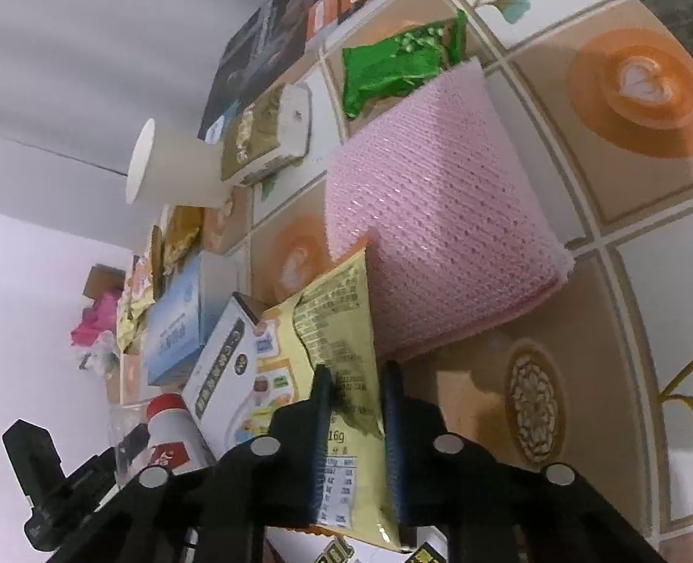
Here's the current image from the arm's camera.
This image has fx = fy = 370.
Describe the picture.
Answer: A black gripper is at a yellow packet above a tile-patterned surface with a pink textured cloth or sponge, a green wrapped item, a white cup, boxes, a red-capped bottle and other packets.
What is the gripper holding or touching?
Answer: The gripper appears to be holding a yellow packet between its black fingers.
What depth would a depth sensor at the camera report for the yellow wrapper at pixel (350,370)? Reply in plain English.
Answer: It's roughly 4.3 in from the lens.
